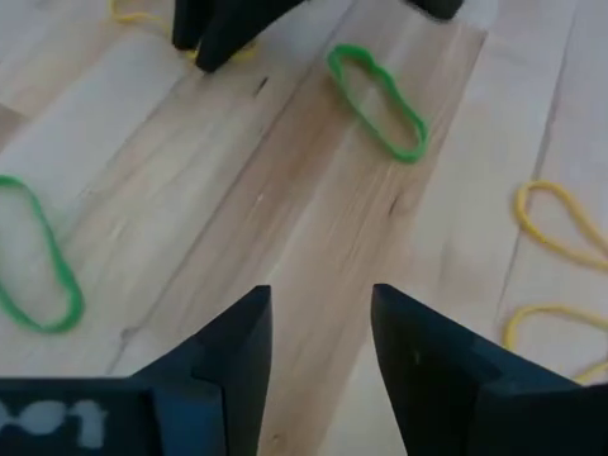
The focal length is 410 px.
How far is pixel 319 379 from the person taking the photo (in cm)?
14.6

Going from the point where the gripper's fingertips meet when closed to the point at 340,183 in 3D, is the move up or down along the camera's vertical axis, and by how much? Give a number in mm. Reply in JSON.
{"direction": "up", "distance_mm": 40}

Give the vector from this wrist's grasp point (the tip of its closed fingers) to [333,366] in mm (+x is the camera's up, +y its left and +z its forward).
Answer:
(-30, -5, 39)

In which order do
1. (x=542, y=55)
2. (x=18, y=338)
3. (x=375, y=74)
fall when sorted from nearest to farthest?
(x=18, y=338), (x=375, y=74), (x=542, y=55)

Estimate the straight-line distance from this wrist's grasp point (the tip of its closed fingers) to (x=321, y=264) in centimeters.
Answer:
5.7

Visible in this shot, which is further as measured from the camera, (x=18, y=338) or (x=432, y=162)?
(x=432, y=162)

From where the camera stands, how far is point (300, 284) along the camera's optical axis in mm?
162

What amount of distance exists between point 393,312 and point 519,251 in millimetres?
115

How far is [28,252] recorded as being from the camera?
0.513ft

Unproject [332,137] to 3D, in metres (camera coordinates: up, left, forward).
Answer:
(0.043, -0.014, 0.197)

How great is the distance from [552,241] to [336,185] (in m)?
0.097

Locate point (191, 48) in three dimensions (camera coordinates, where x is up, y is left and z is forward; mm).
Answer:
(94, 58, 212)

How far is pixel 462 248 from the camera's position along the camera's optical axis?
0.176m

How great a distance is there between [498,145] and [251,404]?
0.600ft

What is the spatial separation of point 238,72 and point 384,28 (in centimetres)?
9.1

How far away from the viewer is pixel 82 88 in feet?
0.646

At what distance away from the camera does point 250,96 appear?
204 millimetres

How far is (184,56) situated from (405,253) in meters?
0.151

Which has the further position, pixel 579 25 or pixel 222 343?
pixel 579 25

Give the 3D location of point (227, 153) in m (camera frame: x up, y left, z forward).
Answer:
(0.034, 0.035, 0.187)

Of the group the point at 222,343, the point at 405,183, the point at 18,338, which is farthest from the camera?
the point at 405,183

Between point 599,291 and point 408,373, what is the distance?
0.135 m

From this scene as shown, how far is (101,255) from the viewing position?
0.159 meters

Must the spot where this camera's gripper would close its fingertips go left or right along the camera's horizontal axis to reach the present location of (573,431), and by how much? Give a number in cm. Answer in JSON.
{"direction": "right", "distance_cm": 2.2}

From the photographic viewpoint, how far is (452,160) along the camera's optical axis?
198mm

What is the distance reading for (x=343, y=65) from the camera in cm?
22.1

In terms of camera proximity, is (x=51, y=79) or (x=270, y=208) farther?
(x=51, y=79)
